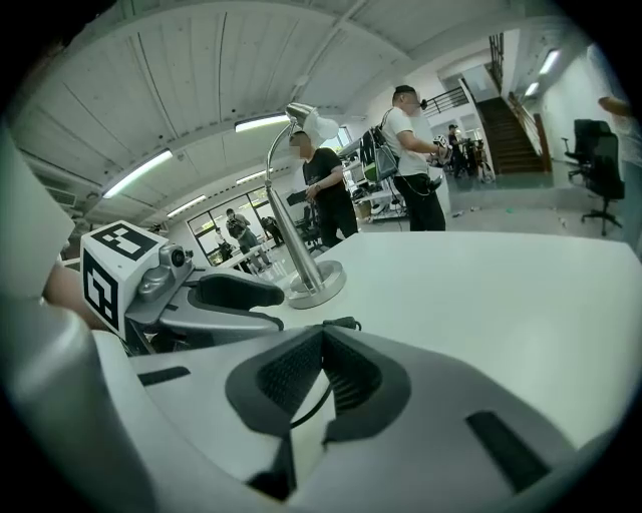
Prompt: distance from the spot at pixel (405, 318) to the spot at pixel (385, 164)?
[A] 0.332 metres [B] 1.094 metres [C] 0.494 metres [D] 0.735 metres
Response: B

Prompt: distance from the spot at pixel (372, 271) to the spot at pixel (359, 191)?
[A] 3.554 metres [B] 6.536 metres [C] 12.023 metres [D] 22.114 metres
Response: A

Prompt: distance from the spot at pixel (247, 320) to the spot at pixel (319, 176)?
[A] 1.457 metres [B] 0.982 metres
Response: A

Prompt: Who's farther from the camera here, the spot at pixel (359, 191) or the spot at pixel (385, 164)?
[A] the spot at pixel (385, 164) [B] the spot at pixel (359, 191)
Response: B

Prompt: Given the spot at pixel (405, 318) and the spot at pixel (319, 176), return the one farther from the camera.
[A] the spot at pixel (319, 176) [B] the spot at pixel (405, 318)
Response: A

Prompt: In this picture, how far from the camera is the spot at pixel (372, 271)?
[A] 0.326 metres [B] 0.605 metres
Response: A

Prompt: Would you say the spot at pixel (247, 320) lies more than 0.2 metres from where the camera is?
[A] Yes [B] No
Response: B

